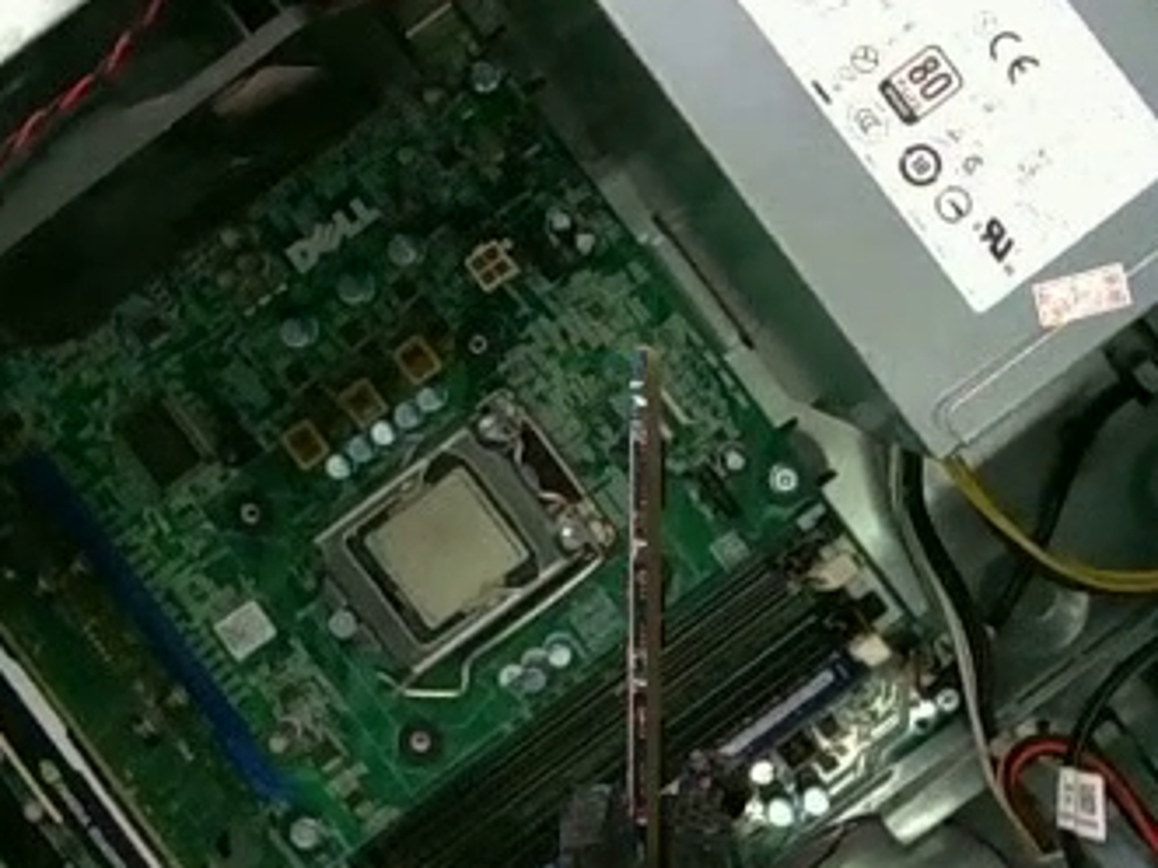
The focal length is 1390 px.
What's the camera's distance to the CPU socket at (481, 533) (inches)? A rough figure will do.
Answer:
14in
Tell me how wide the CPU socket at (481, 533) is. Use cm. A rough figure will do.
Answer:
7cm
